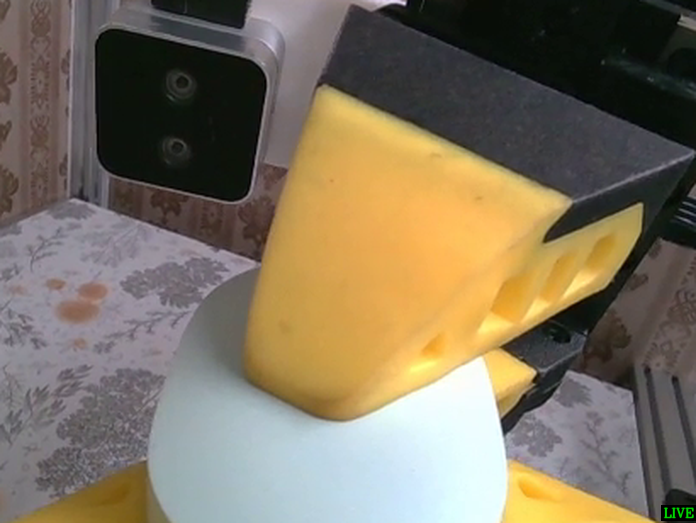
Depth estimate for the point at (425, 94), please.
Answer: 7.7 cm
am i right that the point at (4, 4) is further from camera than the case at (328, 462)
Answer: Yes
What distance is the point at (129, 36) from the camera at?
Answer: 14.4 cm
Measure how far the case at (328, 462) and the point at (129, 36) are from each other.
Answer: 11.5 cm
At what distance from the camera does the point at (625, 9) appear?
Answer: 11.2 cm
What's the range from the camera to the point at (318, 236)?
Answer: 7.2 cm
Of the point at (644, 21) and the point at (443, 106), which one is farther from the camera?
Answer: The point at (644, 21)
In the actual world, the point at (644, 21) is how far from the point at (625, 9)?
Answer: 1.1 cm
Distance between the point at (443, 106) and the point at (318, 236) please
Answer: 2.1 cm
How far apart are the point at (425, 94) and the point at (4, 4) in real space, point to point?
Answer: 75.7 cm
